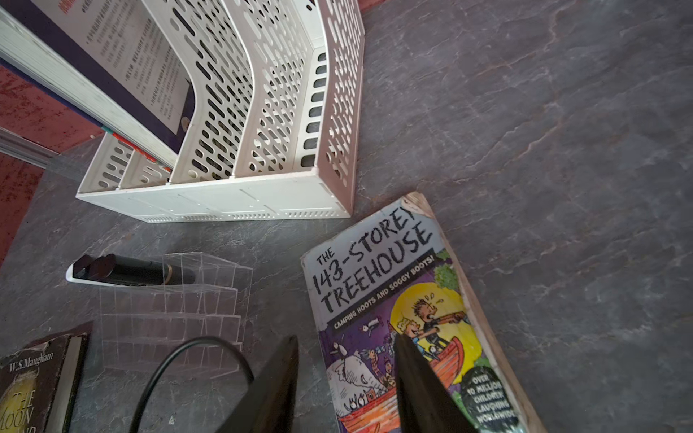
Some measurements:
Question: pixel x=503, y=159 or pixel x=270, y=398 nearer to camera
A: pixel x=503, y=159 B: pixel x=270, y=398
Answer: B

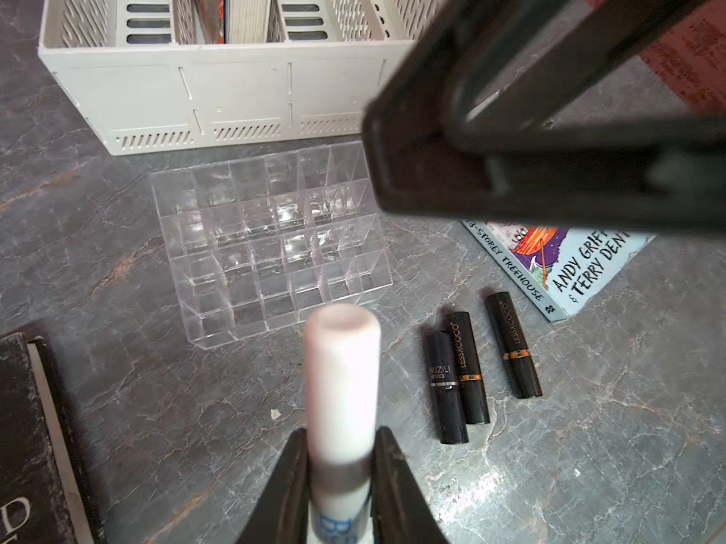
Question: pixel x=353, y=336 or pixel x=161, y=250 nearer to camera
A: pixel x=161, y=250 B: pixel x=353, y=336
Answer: B

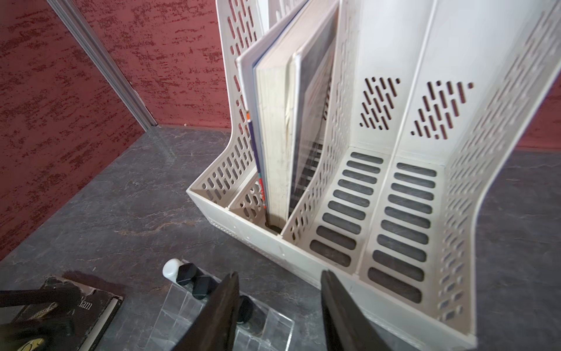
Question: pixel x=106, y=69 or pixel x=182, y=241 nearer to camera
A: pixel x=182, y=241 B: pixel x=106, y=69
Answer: A

